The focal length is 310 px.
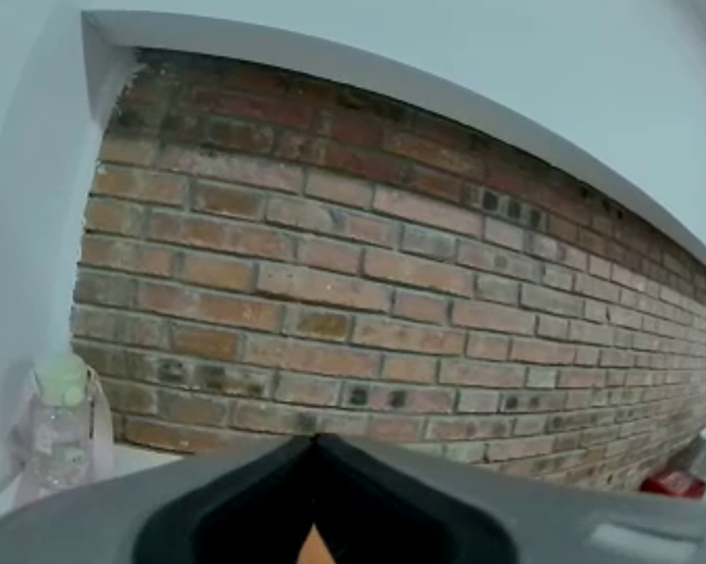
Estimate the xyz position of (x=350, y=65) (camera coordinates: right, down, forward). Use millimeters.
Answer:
(3, -327, 423)

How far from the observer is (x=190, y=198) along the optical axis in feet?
1.489

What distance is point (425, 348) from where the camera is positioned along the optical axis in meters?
0.584

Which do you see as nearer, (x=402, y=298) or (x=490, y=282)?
(x=402, y=298)

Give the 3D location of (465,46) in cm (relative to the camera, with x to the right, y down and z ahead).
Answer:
(18.9, -37.7, 43.3)

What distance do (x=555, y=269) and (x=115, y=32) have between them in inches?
37.96

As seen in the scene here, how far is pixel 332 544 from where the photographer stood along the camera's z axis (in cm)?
9.3

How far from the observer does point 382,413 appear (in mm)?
560

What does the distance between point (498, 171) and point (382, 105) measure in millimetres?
284

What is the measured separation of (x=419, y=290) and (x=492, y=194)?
263mm

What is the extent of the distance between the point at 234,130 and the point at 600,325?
38.94 inches

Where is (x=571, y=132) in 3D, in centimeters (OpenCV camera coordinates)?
(41.7, -27.9, 51.0)

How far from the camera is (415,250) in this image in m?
0.574

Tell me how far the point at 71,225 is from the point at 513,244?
823mm

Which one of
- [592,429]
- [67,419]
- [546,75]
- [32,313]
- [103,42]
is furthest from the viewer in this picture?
[592,429]

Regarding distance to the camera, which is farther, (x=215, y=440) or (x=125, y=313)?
(x=215, y=440)

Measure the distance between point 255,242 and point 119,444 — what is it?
1.389 ft

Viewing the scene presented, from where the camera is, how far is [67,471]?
0.269 meters

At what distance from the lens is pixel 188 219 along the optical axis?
452 mm

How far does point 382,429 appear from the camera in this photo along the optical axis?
0.561 metres

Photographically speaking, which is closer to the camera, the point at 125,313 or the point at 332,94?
the point at 125,313

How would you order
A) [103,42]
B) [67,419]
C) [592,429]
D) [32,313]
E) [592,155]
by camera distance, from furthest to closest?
[592,429]
[592,155]
[103,42]
[32,313]
[67,419]

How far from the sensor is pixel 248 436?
486mm
